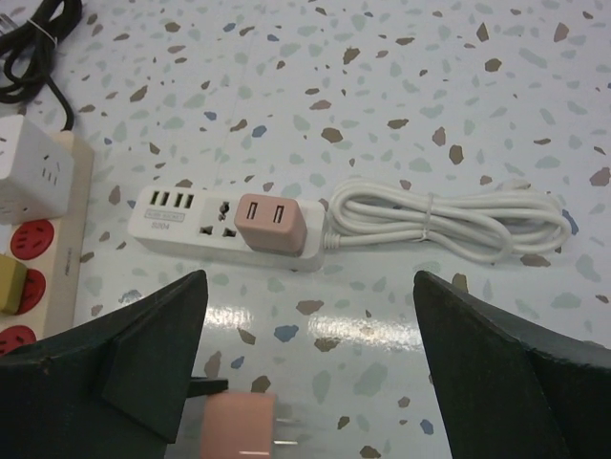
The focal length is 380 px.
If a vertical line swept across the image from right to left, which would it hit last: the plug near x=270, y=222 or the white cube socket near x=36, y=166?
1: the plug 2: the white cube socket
2
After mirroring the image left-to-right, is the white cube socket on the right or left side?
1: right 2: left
1
